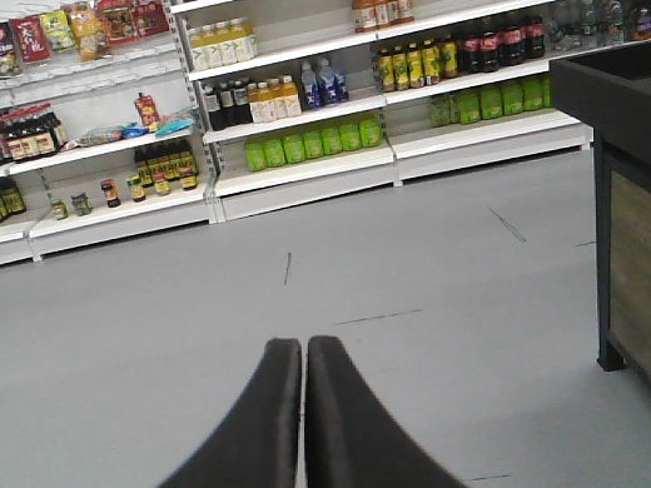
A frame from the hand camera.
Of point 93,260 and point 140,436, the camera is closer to point 140,436.
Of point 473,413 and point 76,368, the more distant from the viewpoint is point 76,368.
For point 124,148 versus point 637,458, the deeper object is point 124,148.
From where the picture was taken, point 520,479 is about 4.2 ft away.
